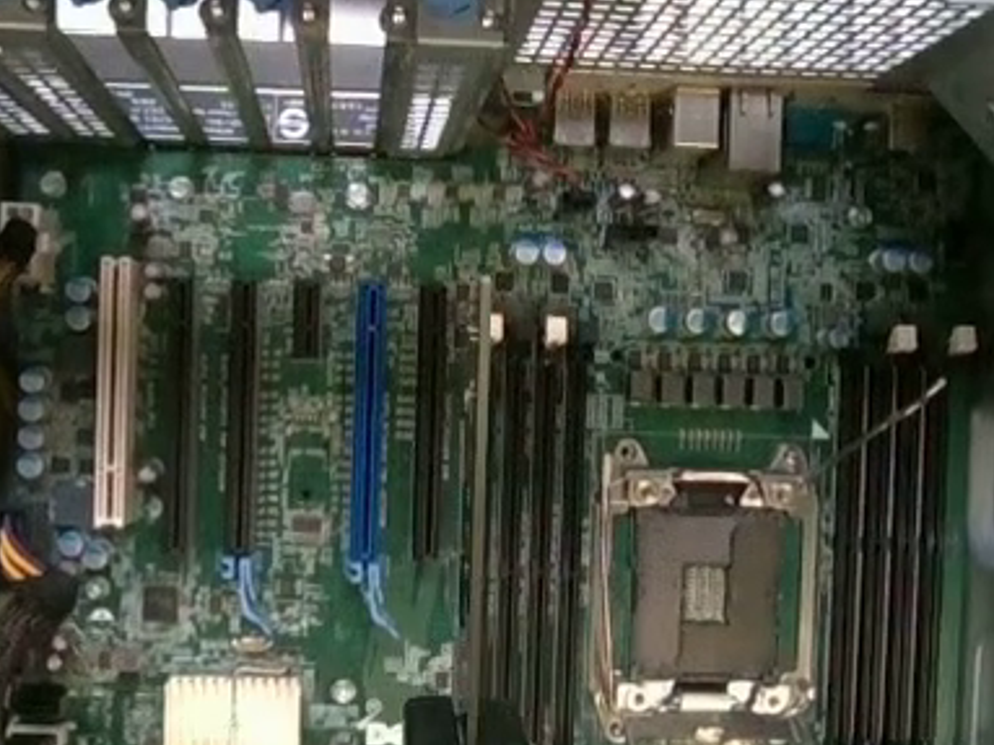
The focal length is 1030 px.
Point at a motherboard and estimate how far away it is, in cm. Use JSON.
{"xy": [372, 476], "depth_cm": 33.2}
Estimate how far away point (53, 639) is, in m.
0.33
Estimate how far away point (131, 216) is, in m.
0.33
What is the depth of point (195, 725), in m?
0.34
